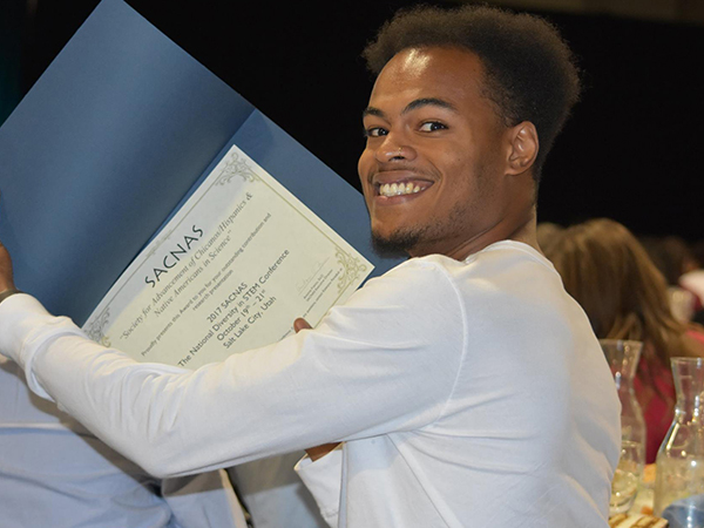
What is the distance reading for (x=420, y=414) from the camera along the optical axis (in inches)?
39.7

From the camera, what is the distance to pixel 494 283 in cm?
103

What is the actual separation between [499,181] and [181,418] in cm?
55

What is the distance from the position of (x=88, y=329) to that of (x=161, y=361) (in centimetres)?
13

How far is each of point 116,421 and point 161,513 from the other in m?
0.53

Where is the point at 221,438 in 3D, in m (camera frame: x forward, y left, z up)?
(1.00, 0.15, -0.20)

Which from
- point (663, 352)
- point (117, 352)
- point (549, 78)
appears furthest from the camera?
point (663, 352)

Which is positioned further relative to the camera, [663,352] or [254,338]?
[663,352]

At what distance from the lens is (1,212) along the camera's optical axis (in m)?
1.27

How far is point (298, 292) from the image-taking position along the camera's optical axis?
4.53 feet

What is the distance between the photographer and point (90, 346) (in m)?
1.09

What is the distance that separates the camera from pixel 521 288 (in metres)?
1.06

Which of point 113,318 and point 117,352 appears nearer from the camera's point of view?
point 117,352

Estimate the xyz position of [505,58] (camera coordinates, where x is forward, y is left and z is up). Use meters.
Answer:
(1.23, -0.22, 0.30)

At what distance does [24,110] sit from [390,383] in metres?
0.70

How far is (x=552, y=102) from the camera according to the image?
1.32m

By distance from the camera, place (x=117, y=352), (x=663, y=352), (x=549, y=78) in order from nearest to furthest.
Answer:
(x=117, y=352) → (x=549, y=78) → (x=663, y=352)

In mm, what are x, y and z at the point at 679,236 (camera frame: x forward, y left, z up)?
(10654, -4126, 347)

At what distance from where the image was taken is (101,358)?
107 cm

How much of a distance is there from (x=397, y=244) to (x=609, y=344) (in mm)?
719

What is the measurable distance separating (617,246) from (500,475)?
5.60ft

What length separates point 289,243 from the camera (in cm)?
139
